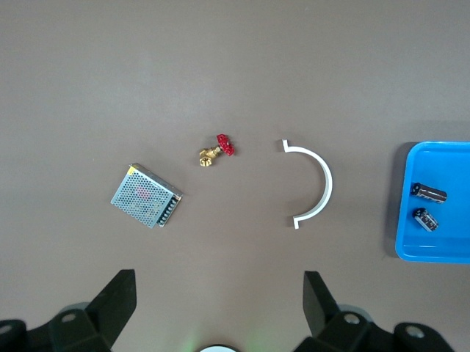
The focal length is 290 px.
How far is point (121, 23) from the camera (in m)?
0.586
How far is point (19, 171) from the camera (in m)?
0.656
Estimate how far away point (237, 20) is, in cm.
57.4
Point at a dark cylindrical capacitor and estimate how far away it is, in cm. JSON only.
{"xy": [420, 190], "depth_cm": 59.1}
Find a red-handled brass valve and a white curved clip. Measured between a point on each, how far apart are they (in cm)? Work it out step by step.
Red-handled brass valve: at (206, 154), depth ≈ 59.9 cm
White curved clip: at (328, 179), depth ≈ 60.5 cm
Gap across the image ≈ 26.4 cm
Depth gap = 60.5 - 59.9 = 0.6 cm
Straight-line distance = √(gap across the image² + depth gap²) = √(26.4² + 0.6²) = 26.4 cm
